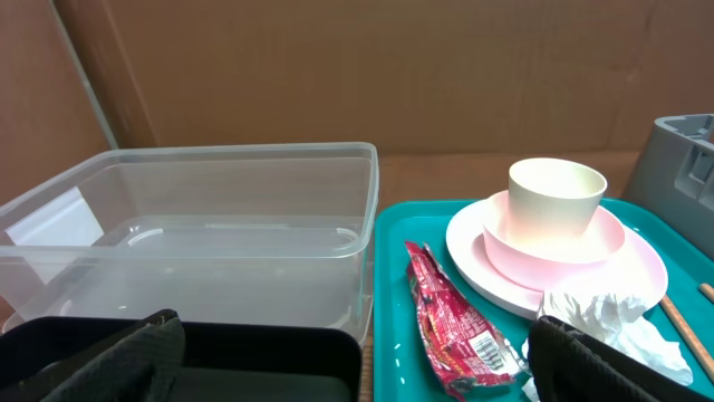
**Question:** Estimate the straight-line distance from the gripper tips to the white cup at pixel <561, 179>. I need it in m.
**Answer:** 0.287 m

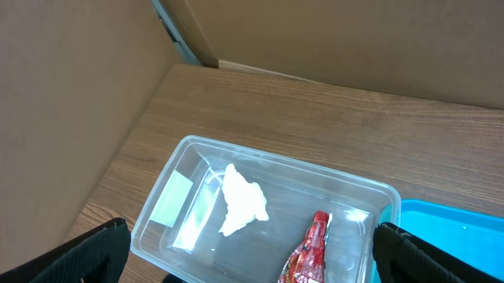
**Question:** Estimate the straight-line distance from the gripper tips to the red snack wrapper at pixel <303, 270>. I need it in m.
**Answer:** 0.294 m

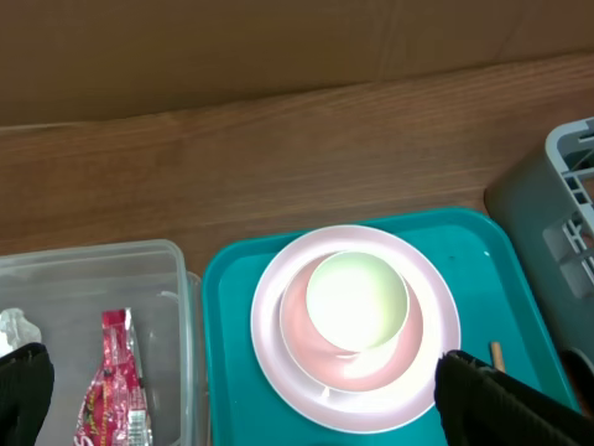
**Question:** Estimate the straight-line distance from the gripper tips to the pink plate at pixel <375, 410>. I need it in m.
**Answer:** 0.299 m

